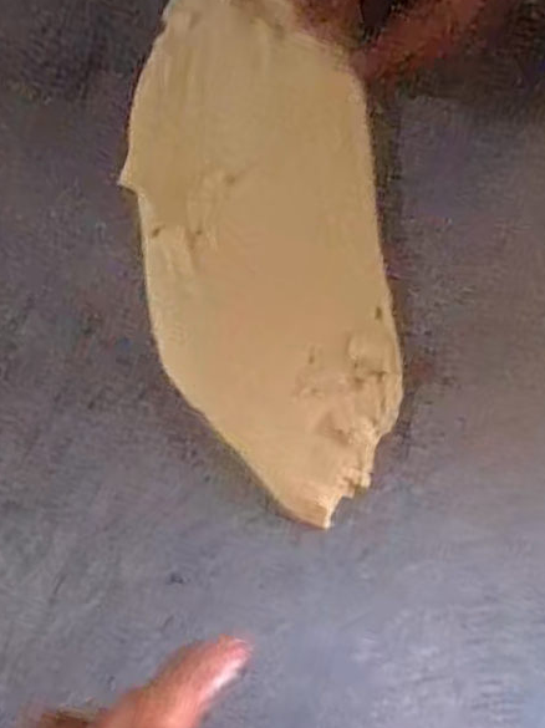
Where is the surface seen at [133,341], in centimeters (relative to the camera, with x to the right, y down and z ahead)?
(-6.3, -1.0, 38.8)

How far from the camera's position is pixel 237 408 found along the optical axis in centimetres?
37.0

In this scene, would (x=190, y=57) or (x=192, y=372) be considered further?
(x=190, y=57)

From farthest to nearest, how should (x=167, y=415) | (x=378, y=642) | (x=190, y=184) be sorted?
(x=190, y=184), (x=167, y=415), (x=378, y=642)

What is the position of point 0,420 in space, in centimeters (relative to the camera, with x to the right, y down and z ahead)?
(-11.7, 2.4, 36.9)

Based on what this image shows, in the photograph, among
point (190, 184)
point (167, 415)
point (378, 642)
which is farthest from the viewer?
point (190, 184)

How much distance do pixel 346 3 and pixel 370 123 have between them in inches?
2.42

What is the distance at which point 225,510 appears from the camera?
35.5 centimetres

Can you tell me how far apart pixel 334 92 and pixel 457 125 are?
0.211ft

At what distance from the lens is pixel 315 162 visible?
41.7 centimetres

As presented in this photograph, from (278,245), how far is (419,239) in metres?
0.070

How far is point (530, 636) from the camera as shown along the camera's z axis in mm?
341

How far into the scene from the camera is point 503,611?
13.51 inches

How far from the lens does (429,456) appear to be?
366 mm

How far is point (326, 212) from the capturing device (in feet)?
1.342

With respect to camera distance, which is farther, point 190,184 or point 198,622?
point 190,184

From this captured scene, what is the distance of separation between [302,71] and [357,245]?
97 mm

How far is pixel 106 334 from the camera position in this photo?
390 mm

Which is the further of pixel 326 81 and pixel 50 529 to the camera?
pixel 326 81

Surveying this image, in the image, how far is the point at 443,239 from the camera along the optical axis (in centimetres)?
41.7

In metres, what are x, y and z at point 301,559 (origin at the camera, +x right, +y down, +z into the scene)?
(0.012, 0.080, 0.350)

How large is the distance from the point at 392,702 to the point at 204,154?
259mm

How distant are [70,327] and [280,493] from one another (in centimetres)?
12.4
